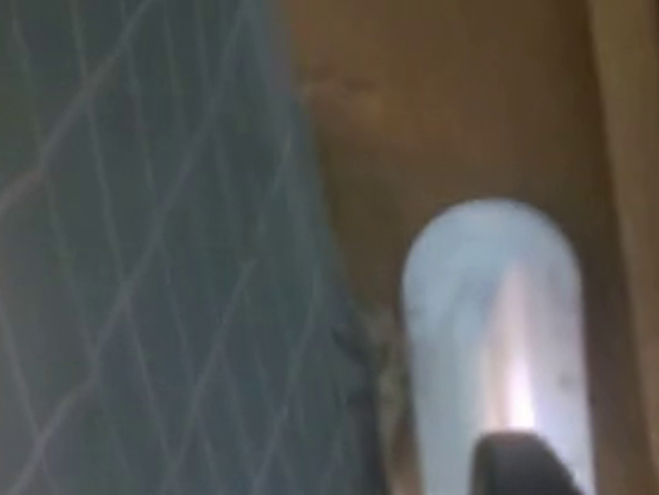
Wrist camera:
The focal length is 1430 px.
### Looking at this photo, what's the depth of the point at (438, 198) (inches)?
4.7 in.

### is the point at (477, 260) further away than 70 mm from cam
Yep.

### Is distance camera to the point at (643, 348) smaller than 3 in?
Nope.

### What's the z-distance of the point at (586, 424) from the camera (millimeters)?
123 mm.

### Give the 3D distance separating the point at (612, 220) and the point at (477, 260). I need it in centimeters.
1.1 cm.

